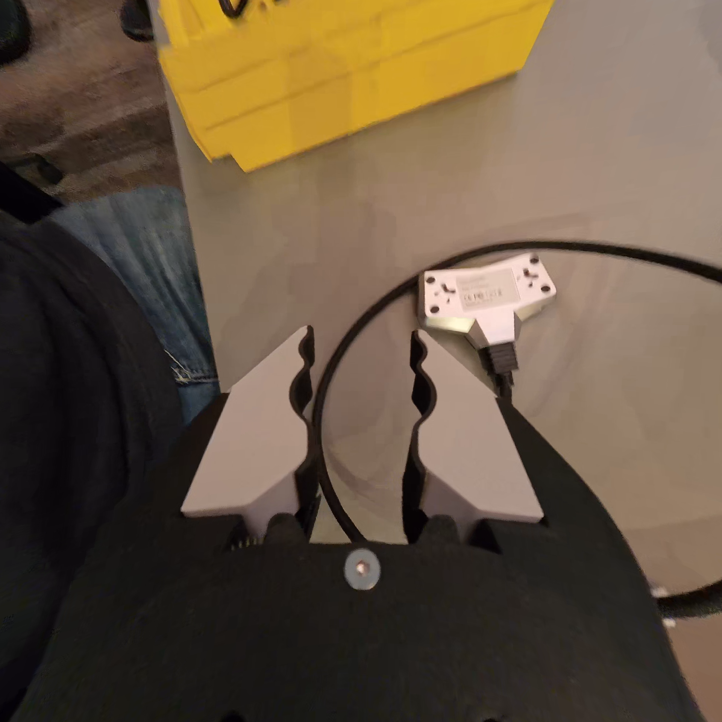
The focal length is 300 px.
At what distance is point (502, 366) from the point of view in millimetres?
211

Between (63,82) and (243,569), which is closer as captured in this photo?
(243,569)

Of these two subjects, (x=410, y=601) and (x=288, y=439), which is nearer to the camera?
(x=410, y=601)

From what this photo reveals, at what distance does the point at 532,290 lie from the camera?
0.216 meters

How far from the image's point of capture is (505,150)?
258mm

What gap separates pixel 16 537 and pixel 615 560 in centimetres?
25.9

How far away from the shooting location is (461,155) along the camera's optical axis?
0.261 m

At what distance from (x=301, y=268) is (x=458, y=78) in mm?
208

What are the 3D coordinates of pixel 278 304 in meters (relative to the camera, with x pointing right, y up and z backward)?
(-0.069, 0.048, -0.254)

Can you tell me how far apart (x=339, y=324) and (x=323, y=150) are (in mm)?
165

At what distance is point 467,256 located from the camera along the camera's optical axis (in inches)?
9.06

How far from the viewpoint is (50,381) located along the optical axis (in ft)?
0.638

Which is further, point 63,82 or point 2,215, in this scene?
point 63,82

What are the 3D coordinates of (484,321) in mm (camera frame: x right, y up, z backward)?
(87, 28, -213)

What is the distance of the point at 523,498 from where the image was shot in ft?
0.212

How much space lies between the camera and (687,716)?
39mm

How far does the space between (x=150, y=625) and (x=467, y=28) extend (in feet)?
1.134
